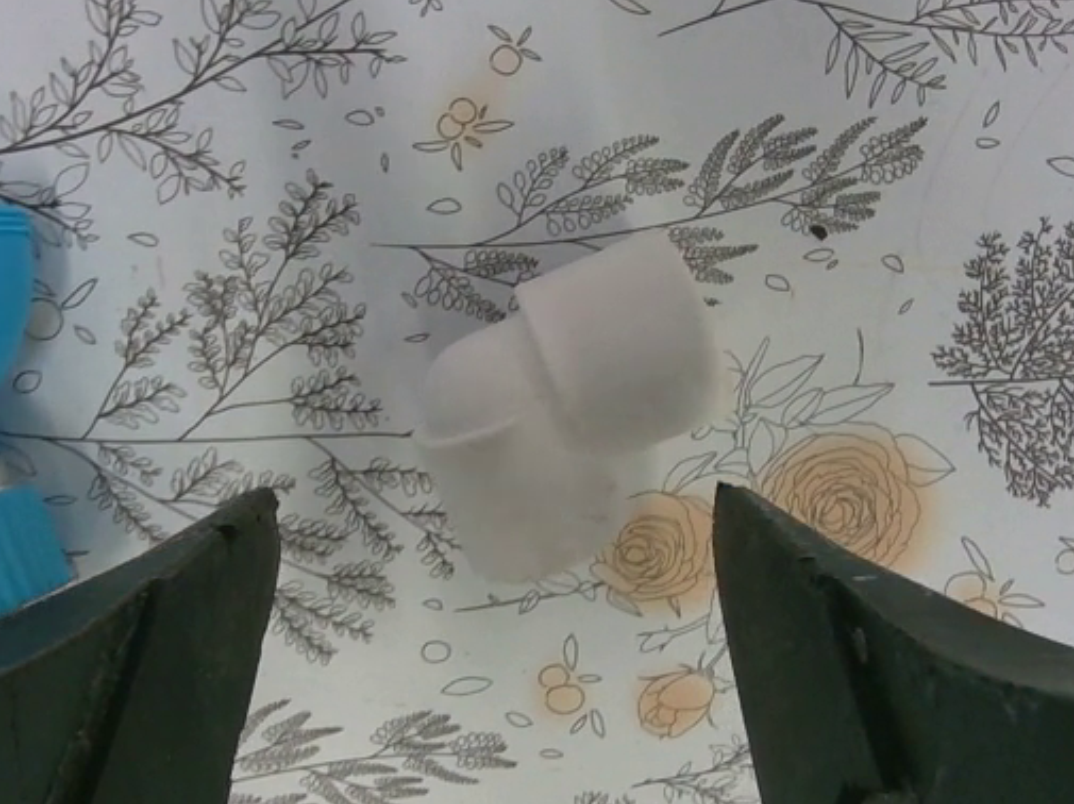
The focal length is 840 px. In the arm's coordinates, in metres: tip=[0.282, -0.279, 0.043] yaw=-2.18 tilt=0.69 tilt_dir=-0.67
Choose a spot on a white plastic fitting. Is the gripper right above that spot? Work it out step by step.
White plastic fitting: pixel (547, 405)
Going straight down, the gripper lands at: (492, 498)
Gap right in the picture ~ 0.010 m
Gap up in the picture ~ 0.018 m
Picture right, in the arm's axes = (cos(yaw), sin(yaw)) = (cos(-2.18), sin(-2.18)) = (-0.572, -0.820)
Picture up, in the arm's axes = (-sin(yaw), cos(yaw)) = (0.820, -0.572)
Move = gap right * picture right + gap up * picture up = 0.010 * (-0.572, -0.820) + 0.018 * (0.820, -0.572) = (0.009, -0.018) m
Goal = tip + move = (0.282, -0.279) + (0.009, -0.018) = (0.291, -0.297) m
Distance to move = sqrt(0.009**2 + (-0.018)**2) = 0.02012 m
Lined up (within 0.02 m)? 0.02012 >= 0.02, so no
